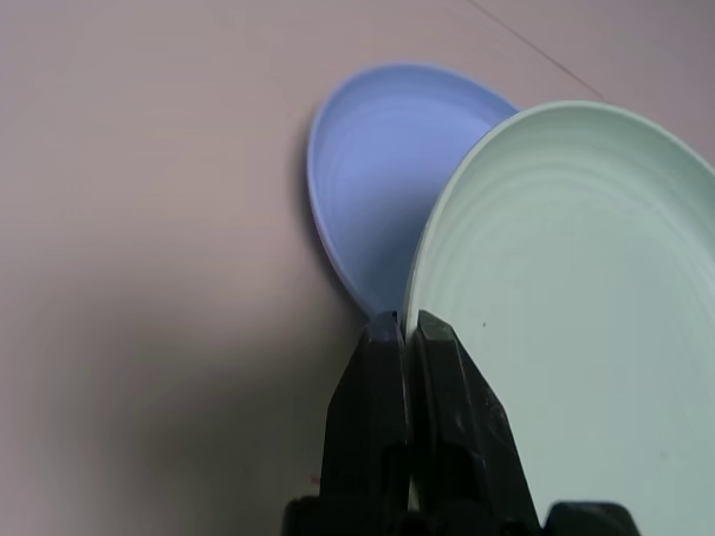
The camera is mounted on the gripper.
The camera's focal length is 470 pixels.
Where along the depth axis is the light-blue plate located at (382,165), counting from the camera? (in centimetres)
About 25.2 centimetres
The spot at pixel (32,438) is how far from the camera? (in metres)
About 0.141 metres
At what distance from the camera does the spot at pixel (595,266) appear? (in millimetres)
About 165 millimetres
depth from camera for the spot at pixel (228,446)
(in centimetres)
About 16.4 centimetres
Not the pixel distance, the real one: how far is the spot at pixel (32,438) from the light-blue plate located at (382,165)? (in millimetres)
About 193 millimetres
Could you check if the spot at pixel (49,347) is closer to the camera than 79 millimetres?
No
